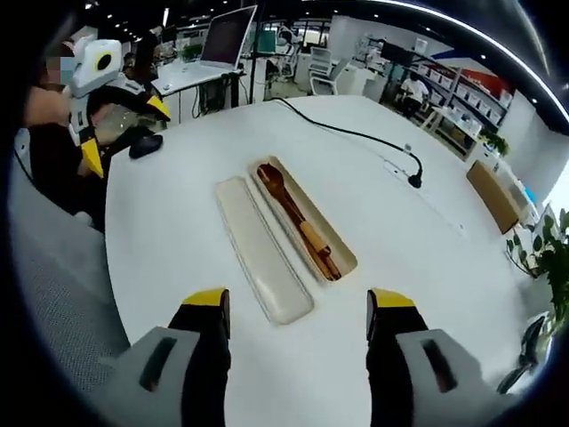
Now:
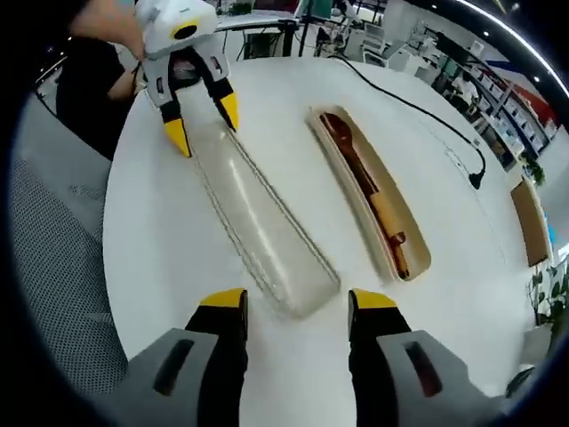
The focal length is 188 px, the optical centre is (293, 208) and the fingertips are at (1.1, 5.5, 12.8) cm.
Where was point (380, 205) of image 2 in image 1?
[307, 230]
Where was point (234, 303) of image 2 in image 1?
[215, 301]
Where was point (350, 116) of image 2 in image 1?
[281, 164]
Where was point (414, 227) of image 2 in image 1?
[338, 239]
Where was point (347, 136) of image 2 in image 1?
[278, 182]
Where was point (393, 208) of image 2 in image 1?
[320, 229]
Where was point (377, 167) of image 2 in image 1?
[305, 200]
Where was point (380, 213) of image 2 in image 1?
[308, 235]
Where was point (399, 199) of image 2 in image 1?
[324, 221]
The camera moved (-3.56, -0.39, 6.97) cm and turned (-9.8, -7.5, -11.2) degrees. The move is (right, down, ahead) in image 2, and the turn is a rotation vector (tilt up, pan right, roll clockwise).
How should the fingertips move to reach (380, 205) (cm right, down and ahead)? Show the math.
Same point in image 1: (307, 230)
Lens distortion: too large to triangulate
Depth ~ 16.4 cm
Right of the camera ~ 8.2 cm
Down from the camera ~ -0.2 cm
Offset = (right, down, depth) - fingertips = (8.2, -0.2, 16.4) - (1.1, 5.5, 12.8) = (7.1, -5.7, 3.6) cm
Between the fingers? no
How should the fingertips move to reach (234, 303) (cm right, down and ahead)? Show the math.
Same point in image 1: (215, 301)
Lens distortion: too large to triangulate
Depth ~ 8.9 cm
Right of the camera ~ -3.2 cm
Down from the camera ~ 5.1 cm
Offset = (right, down, depth) - fingertips = (-3.2, 5.1, 8.9) - (1.1, 5.5, 12.8) = (-4.3, -0.4, -3.9) cm
Between the fingers? maybe
